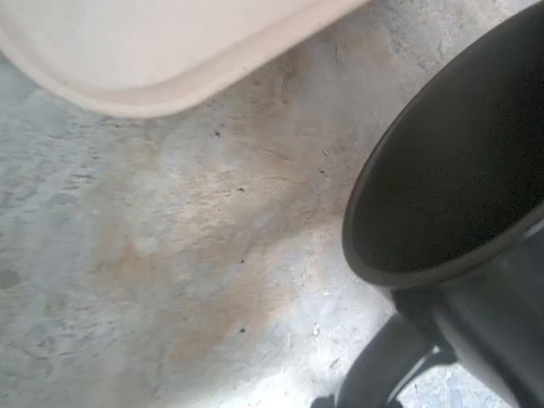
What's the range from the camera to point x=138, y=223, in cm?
Roughly 12.6 centimetres from the viewpoint.
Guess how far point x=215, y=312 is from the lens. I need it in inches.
Roughly 5.2 inches.
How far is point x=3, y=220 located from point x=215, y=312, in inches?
Estimated: 2.3 inches.
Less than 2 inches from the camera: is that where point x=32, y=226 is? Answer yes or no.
No.
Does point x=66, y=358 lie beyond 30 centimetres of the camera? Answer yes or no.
No.
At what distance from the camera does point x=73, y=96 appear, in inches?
Point x=73, y=96 sits about 4.8 inches away.
